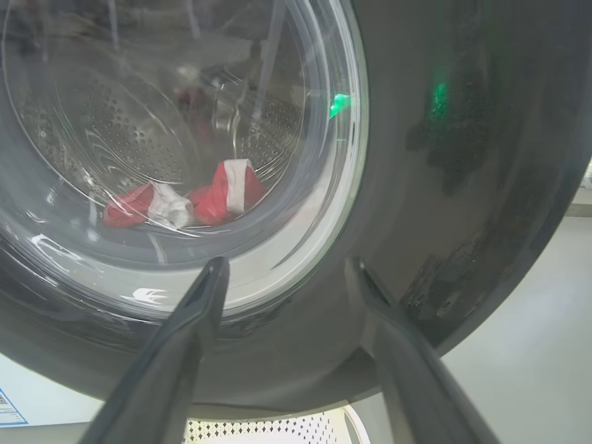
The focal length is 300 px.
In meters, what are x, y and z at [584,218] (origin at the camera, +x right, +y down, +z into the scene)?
(1.562, -0.020, 1.599)

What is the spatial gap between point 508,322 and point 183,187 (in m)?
0.906

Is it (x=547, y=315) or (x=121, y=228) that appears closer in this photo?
(x=121, y=228)

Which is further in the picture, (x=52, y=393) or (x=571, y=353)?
(x=571, y=353)

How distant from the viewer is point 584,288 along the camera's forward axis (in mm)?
1005

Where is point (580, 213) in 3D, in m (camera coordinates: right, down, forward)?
(1.489, -0.048, 1.551)

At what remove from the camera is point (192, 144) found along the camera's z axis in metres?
0.358

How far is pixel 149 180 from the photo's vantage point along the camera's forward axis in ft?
1.203

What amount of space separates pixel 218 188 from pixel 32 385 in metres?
0.365

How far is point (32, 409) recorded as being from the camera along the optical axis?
38.8 cm

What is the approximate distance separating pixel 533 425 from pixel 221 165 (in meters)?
0.745

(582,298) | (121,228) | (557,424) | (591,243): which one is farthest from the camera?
(591,243)

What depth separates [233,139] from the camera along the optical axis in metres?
0.363

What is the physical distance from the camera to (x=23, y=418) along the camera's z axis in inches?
15.58

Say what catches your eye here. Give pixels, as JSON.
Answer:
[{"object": "drum", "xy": [139, 136]}]

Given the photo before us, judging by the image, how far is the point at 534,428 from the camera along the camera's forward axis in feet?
1.787

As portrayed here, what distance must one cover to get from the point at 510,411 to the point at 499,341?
7.89 inches

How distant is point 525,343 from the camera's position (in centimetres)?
74.4
